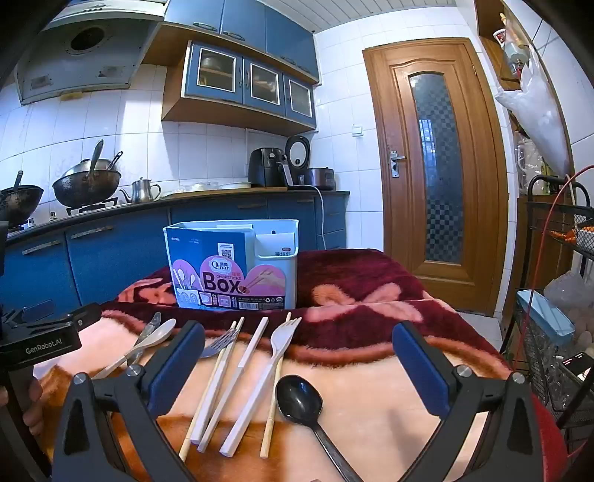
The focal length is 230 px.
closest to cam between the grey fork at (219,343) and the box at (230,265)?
the grey fork
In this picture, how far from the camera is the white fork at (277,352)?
19.0 centimetres
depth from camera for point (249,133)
145.0 centimetres
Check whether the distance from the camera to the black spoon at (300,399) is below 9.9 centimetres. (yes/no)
no
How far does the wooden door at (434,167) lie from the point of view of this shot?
114.1 centimetres
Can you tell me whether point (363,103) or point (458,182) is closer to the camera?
point (458,182)
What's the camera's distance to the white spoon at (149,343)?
19.3 centimetres
